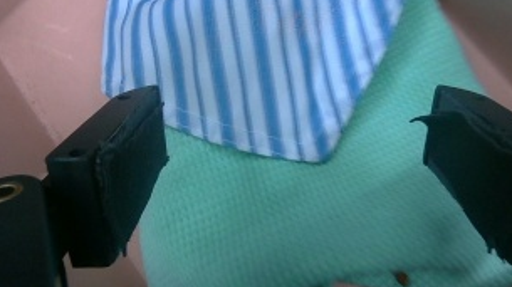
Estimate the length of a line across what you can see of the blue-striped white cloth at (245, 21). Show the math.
Actual size ≈ 12.8 cm
Edge pixels: (109, 4), (386, 39)
Apparent size = √((386 − 109)² + (39 − 4)²) = 279 px
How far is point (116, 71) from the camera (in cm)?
16.5
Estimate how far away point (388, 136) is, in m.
0.14
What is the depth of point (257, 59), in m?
0.15
